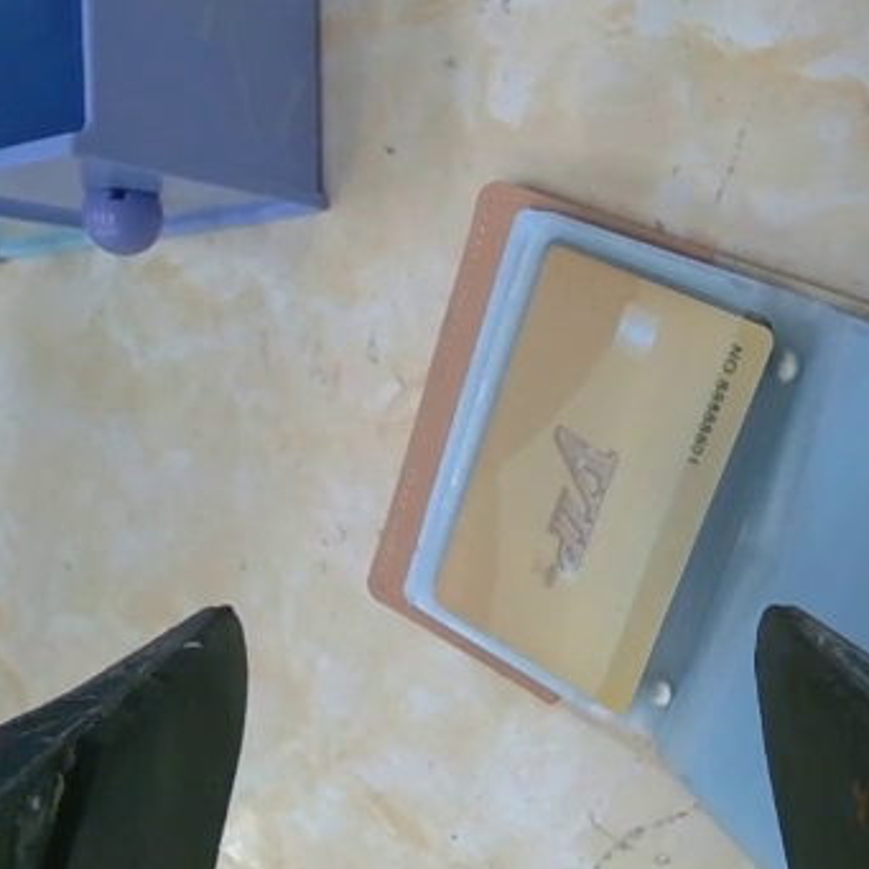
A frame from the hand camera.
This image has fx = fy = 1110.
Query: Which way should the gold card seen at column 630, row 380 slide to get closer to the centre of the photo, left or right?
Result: left
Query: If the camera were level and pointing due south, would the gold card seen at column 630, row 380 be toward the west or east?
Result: west
